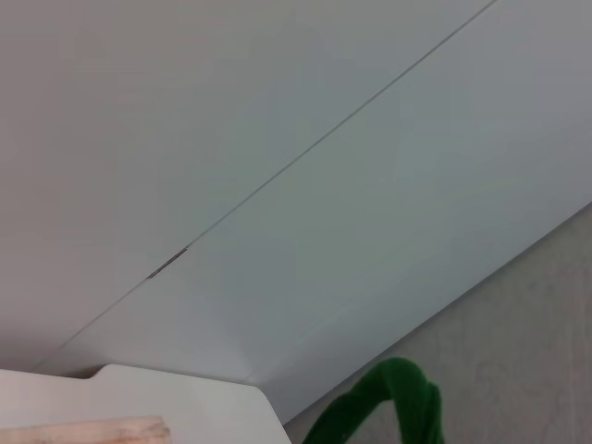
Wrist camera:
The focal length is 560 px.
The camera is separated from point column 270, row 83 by 0.408 meters.
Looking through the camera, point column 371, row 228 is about 0.657 meters away.
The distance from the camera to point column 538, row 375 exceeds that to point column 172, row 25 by 0.712 meters.
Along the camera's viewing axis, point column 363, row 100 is 0.474 meters out.
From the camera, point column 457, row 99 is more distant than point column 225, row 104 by 0.144 meters.
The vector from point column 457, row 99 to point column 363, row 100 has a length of 0.124 meters.
